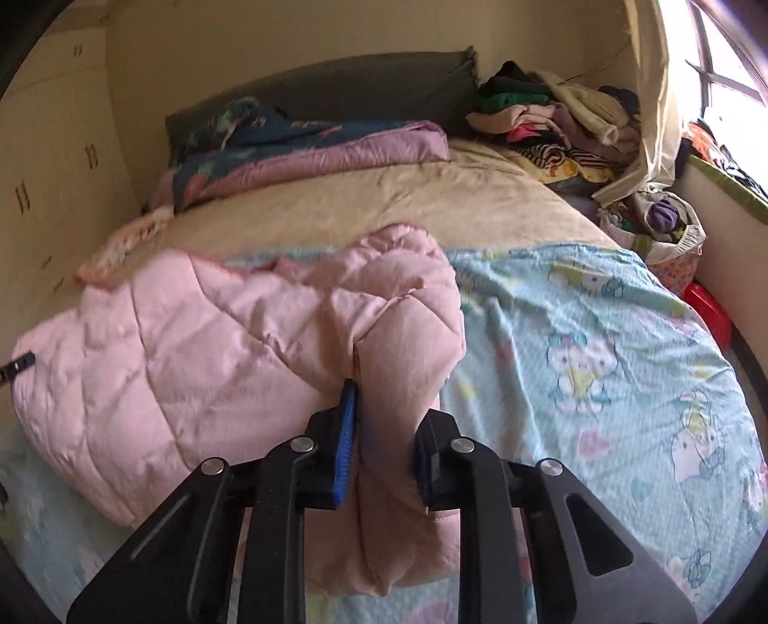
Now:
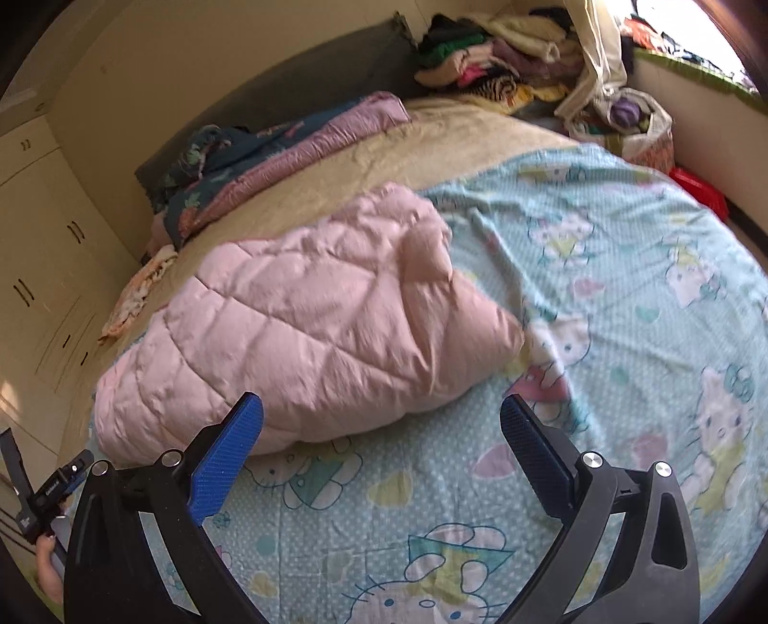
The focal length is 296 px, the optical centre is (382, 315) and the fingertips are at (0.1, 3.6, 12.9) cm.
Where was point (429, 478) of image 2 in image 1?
[356, 613]
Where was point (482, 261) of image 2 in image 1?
[487, 373]
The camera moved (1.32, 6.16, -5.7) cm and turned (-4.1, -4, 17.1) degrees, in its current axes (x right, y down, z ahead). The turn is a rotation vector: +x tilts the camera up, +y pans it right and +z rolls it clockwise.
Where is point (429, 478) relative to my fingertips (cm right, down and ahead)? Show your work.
In image 1: (356, 613)
Lens distortion: too large to triangulate
Depth by eye ~ 18.1 cm
Right of the camera ~ 3.3 cm
Down from the camera ~ 11.4 cm
From the fingertips = (right, down, depth) - fingertips = (3.3, 11.4, 18.1) - (0.1, 3.6, 12.9) = (3.2, 7.8, 5.2) cm
Would the fingertips close on that exact spot? no
